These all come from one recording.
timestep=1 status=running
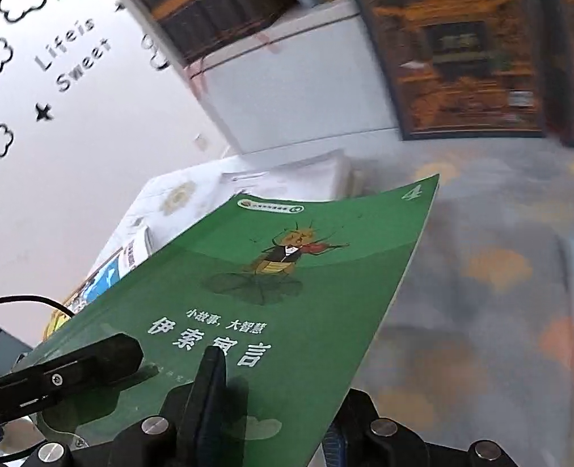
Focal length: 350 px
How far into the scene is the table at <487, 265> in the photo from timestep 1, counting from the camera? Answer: 10.5in.
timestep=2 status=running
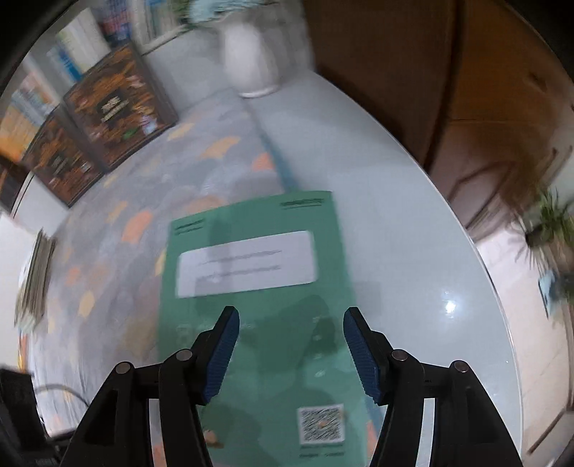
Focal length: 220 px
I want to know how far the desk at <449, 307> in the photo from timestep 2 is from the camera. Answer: 5.7in.
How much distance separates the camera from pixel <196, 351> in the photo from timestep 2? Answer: 3.0in.
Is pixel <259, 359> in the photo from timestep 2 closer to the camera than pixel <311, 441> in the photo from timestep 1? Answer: No.
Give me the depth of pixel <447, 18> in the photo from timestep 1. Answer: 11.4in.
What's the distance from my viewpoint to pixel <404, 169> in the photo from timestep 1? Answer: 15.6in.
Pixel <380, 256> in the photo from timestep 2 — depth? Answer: 6.7in.
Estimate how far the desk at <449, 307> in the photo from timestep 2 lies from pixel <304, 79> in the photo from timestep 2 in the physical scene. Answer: 16.5in.
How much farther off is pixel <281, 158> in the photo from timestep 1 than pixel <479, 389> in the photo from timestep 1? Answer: 13.1in.
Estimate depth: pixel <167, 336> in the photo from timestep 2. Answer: 6.7in.
